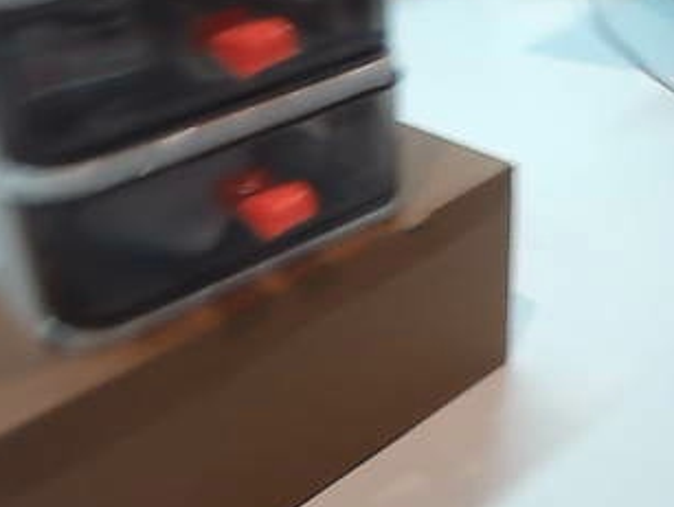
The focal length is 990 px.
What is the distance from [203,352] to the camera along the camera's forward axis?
293 mm

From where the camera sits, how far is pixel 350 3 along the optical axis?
289mm

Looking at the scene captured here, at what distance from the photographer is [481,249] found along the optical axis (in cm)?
37.1

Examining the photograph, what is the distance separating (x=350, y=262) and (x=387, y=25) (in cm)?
7.5

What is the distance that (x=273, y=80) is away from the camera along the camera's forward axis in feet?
0.918

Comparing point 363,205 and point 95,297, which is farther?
point 363,205

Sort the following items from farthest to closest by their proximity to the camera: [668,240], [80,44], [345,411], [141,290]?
[668,240], [345,411], [141,290], [80,44]

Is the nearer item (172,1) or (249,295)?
(172,1)

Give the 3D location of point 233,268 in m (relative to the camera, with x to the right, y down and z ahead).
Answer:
(-0.030, 0.005, 0.290)

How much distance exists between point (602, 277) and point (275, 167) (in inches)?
8.82

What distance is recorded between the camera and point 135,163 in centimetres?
25.5

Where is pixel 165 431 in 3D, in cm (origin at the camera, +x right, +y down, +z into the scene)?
(-5.0, 5.2, 29.1)

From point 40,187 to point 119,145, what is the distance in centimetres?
2.2

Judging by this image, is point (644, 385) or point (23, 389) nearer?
point (23, 389)

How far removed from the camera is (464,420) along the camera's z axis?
380 millimetres

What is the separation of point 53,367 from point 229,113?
0.274 feet

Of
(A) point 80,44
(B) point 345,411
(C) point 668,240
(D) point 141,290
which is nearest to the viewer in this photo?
(A) point 80,44

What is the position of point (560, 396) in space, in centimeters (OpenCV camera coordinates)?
(8.8, 5.6, 38.9)

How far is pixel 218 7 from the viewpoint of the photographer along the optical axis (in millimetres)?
261

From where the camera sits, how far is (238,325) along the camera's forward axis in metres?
0.300

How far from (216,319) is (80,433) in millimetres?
51

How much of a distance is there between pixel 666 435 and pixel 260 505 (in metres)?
0.153

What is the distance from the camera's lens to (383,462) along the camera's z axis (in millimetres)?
362
